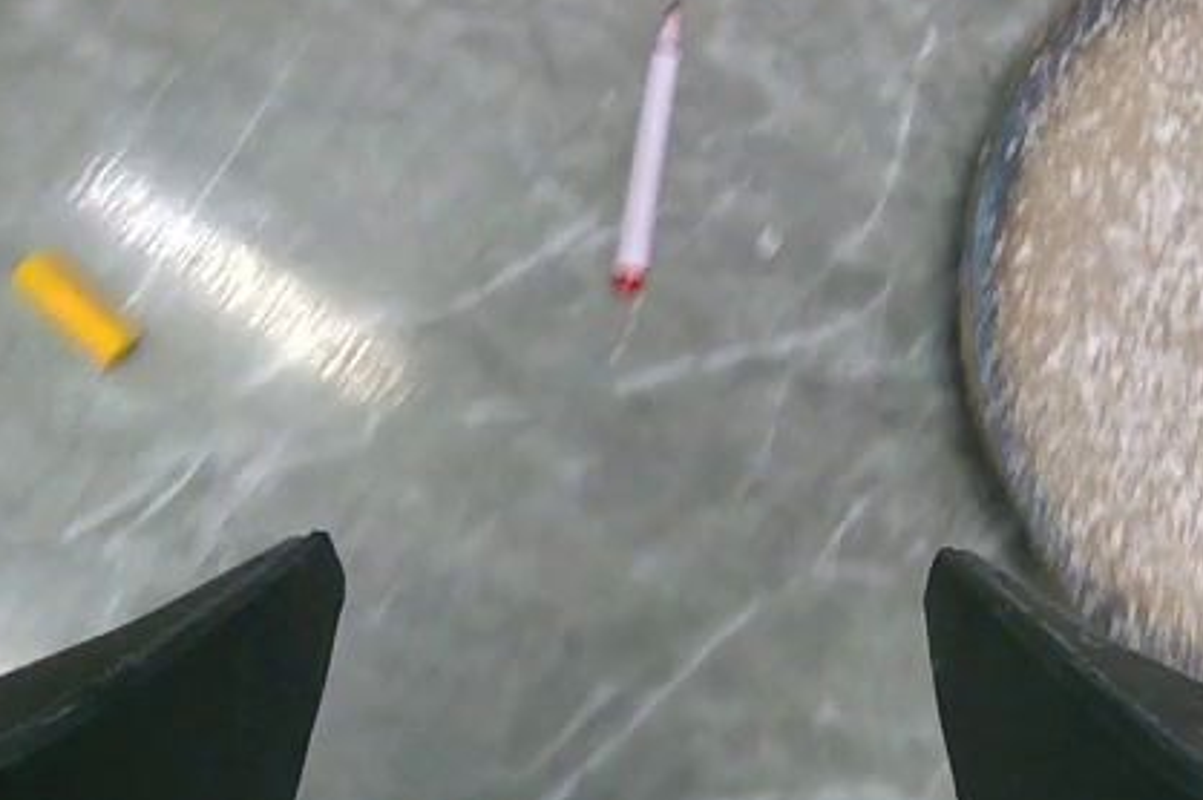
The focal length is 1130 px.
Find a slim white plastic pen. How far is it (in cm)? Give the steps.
Position in the image: (663, 70)
Opposite edges: (626, 295), (675, 2)
Size in pixels = sqrt((675 - 626)^2 + (295 - 2)^2) = 297 px
Real size: about 8.9 cm
Depth = focal length * real size / size in pixels = 1130 * 8.9 / 297 = 33.9 cm
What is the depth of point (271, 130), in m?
0.301
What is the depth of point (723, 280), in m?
0.340
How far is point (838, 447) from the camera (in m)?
0.351
